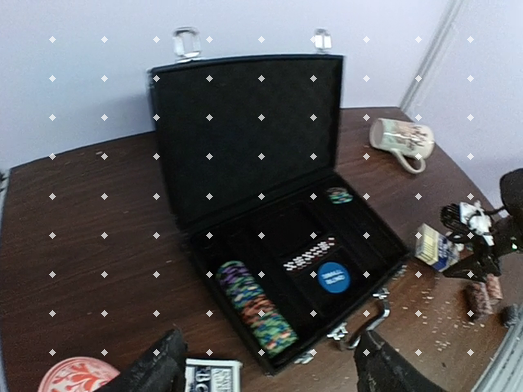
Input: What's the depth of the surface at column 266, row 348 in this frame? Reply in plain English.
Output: Depth: 27.3 cm.
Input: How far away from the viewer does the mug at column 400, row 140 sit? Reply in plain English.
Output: It's about 57.9 cm away.
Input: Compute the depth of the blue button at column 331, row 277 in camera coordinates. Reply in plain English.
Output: The camera is 37.3 cm from the blue button at column 331, row 277.
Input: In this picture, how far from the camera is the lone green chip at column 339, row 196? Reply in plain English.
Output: I'd say 45.1 cm.
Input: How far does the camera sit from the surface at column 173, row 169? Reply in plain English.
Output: That's 30.4 cm.
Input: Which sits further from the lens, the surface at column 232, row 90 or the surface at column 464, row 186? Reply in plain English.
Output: The surface at column 464, row 186 is more distant.
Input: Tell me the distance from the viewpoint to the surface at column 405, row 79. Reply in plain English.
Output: It's roughly 77.3 cm from the lens.
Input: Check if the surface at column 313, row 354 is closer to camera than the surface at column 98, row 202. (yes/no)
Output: Yes
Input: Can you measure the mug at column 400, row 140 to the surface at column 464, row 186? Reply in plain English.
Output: Straight line: 26.9 cm.
